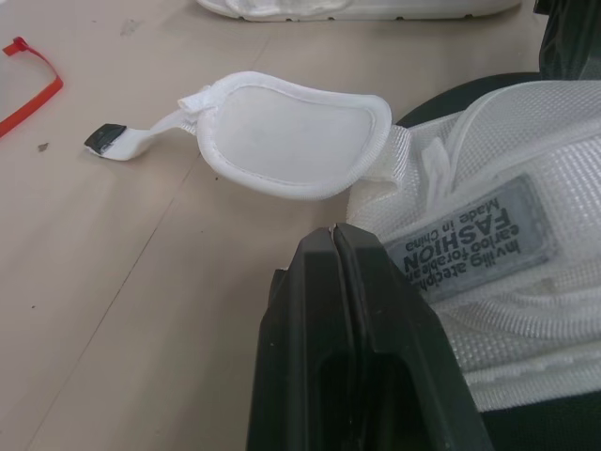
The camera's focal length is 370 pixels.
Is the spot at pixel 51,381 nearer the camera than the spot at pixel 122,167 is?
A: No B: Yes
B: Yes
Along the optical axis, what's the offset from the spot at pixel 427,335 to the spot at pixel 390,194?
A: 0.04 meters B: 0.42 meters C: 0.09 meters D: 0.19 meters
A: 0.04 meters
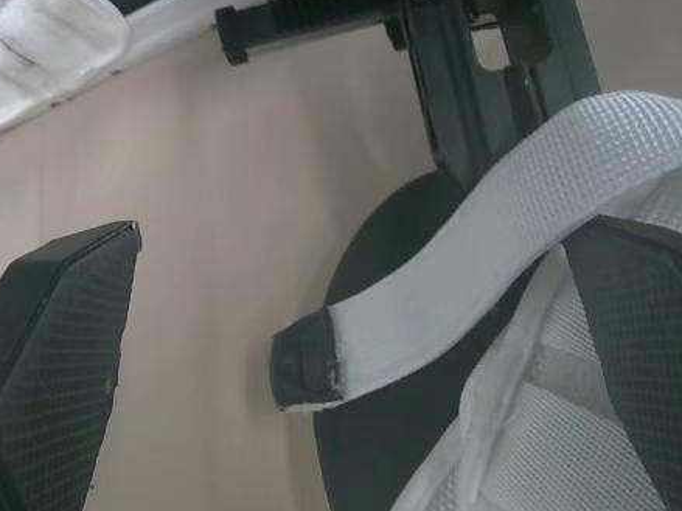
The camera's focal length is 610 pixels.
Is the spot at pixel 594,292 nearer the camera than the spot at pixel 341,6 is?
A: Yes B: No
A: Yes
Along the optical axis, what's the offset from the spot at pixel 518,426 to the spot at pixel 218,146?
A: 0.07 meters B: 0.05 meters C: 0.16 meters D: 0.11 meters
D: 0.11 meters
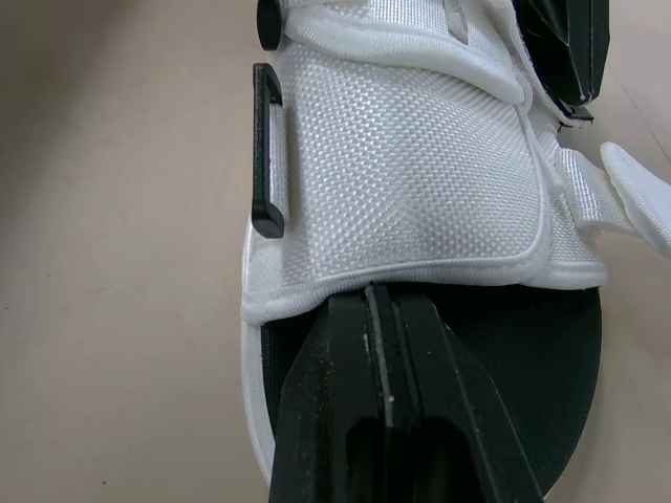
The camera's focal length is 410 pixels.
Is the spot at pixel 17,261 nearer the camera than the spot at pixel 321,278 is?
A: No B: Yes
A: No
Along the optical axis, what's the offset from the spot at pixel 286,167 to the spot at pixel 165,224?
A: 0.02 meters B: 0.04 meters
B: 0.04 meters
